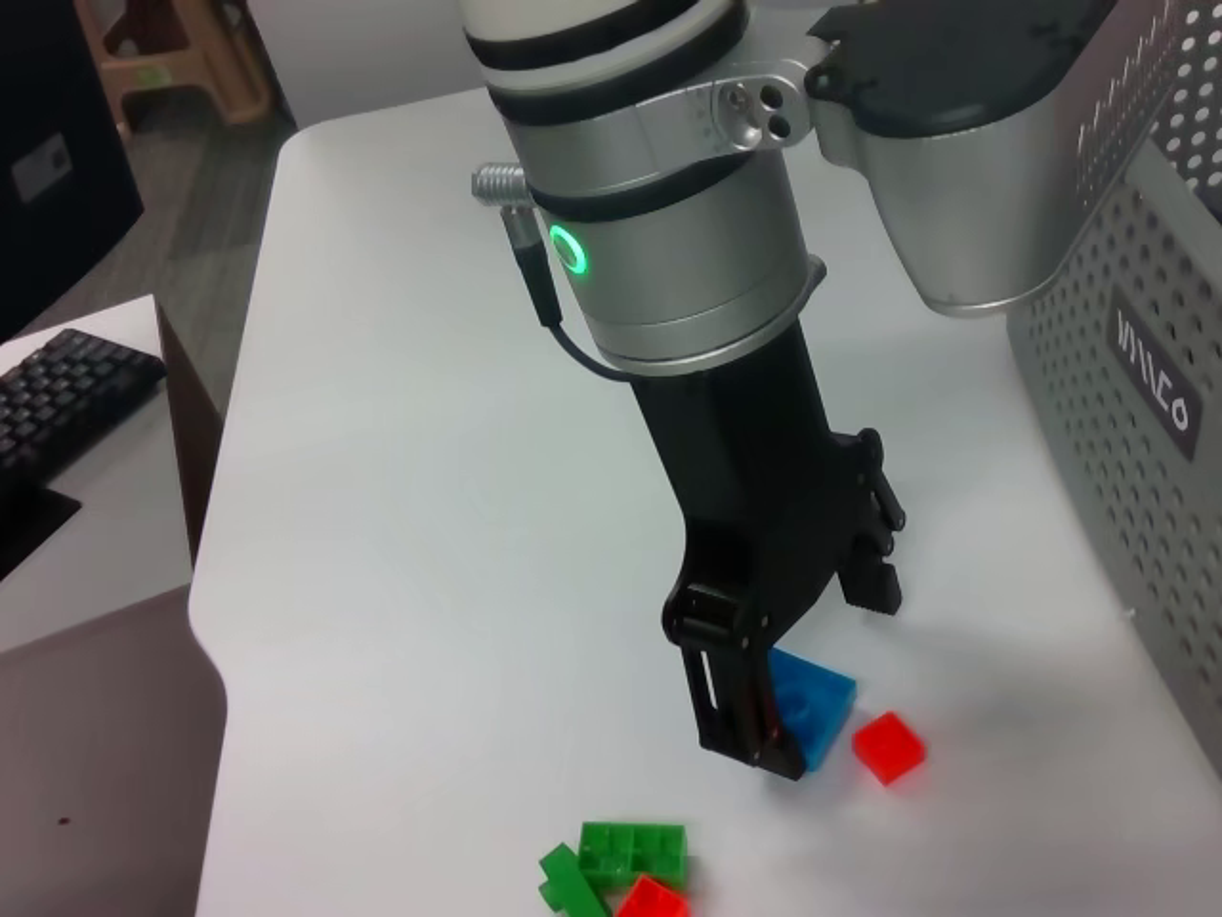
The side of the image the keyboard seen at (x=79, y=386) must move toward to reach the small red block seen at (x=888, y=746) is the right.
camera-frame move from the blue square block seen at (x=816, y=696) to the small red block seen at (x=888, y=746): 19 mm to the right, 12 mm down and 15 mm back
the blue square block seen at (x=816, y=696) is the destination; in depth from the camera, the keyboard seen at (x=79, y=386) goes closer
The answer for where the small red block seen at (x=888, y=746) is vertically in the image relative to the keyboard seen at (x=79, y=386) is down.
